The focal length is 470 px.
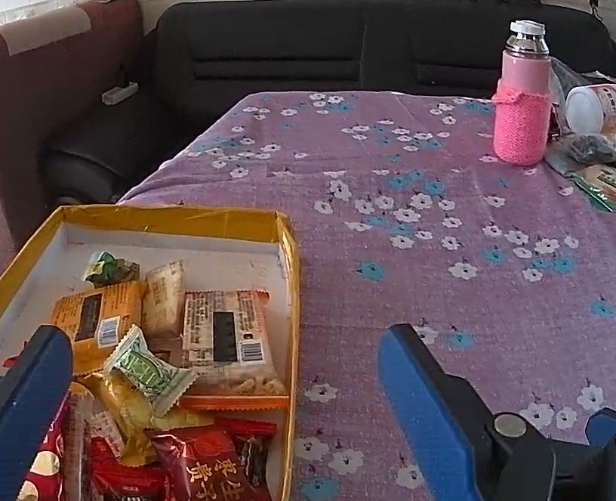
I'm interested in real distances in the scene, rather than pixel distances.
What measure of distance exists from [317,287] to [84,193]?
3.867 feet

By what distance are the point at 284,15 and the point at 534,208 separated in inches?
53.00

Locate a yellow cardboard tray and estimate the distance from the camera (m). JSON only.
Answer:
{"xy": [291, 284], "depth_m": 0.338}

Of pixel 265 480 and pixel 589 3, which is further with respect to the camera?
pixel 589 3

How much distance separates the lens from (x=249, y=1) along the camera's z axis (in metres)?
1.563

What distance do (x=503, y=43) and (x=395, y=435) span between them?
1.543 metres

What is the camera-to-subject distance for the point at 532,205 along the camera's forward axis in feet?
1.582

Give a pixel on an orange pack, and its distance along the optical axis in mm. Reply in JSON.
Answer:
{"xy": [97, 314], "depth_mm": 302}

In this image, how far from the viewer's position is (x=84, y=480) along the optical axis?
0.663 ft

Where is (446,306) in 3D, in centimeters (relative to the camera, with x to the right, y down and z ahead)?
(11.4, 4.6, 36.8)

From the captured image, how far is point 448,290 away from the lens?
38.4 cm

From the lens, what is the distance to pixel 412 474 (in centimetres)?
24.9

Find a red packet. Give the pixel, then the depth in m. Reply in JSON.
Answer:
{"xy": [217, 480], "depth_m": 0.201}

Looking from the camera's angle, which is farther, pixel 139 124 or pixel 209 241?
pixel 139 124

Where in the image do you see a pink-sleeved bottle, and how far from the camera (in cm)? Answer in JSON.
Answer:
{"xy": [523, 106], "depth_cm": 52.7}

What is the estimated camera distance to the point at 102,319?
296 mm

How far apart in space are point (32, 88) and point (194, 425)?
134.4 cm

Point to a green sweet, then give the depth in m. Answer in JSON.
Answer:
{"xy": [146, 371], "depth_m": 0.245}

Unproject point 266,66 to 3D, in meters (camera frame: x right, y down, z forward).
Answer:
(-0.136, -0.647, 1.555)

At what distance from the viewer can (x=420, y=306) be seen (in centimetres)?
37.0

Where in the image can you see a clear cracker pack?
[229, 341]

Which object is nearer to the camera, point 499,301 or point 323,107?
point 499,301

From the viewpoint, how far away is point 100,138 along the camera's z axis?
1.330m
